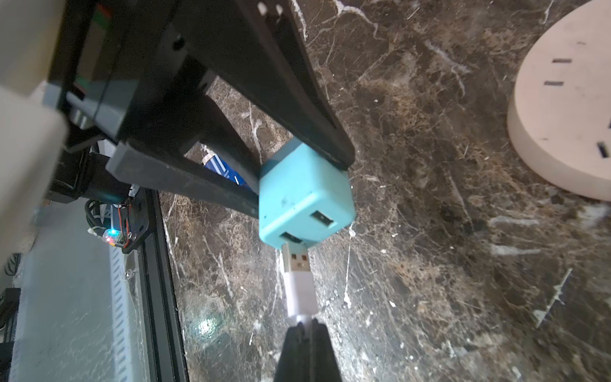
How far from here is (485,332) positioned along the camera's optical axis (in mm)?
147

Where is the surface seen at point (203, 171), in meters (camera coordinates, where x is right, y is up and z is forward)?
(-0.045, 0.008, 0.114)

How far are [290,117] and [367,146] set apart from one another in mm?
137

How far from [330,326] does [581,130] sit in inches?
7.35

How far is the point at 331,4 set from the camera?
28.4 centimetres

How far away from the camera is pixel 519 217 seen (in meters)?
0.153

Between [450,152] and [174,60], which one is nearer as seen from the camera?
[174,60]

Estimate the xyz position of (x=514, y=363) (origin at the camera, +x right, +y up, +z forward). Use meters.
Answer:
(0.116, -0.089, 0.138)

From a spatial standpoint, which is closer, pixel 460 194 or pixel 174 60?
pixel 174 60

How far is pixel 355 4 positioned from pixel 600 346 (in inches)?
12.00

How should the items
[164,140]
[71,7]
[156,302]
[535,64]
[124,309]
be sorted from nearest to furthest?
[71,7] < [164,140] < [535,64] < [156,302] < [124,309]

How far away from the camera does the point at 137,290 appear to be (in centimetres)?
33.7

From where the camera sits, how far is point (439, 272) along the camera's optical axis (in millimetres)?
167

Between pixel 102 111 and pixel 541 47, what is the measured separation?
21.8 centimetres

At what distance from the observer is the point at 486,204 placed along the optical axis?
163mm

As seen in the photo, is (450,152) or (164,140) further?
(450,152)

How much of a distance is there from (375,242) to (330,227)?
0.322 ft

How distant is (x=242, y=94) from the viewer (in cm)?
8.7

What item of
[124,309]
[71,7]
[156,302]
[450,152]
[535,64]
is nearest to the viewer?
[71,7]

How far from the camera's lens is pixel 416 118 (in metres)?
0.201

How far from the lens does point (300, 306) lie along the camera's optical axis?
97 mm

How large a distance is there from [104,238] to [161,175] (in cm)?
42.2

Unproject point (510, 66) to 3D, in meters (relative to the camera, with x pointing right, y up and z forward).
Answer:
(0.142, 0.081, 0.176)
